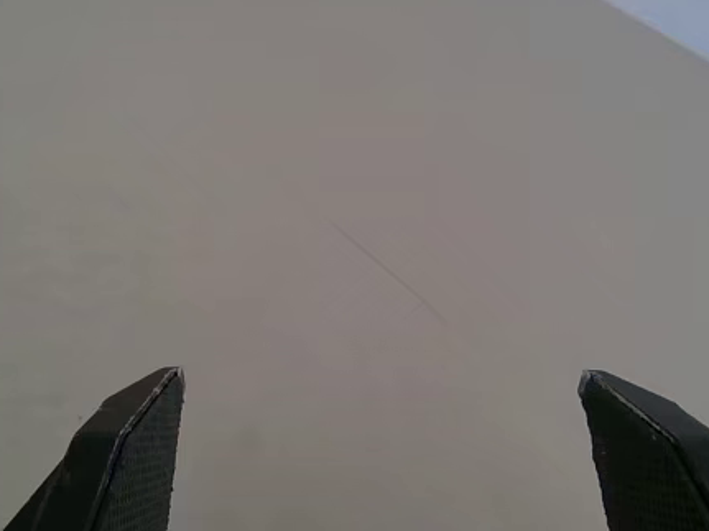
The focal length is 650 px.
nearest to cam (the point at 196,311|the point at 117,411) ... The point at 117,411.
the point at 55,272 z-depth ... 7.9 inches.
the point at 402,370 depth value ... 8.0 inches.
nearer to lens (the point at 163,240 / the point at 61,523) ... The point at 61,523.
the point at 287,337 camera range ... 8.0 inches.
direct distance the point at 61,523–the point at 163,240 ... 6.5 inches.
